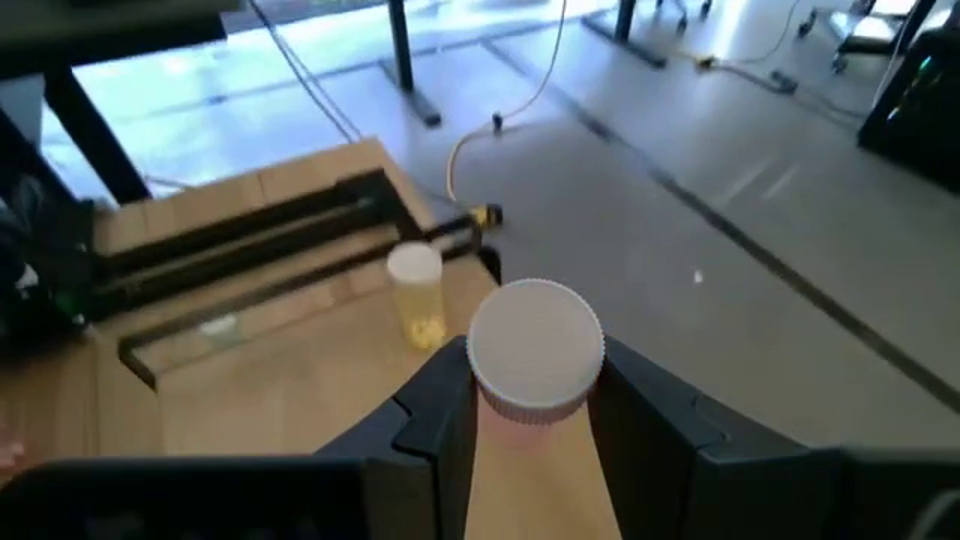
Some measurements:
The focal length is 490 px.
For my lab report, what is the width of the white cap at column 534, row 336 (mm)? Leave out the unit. 26
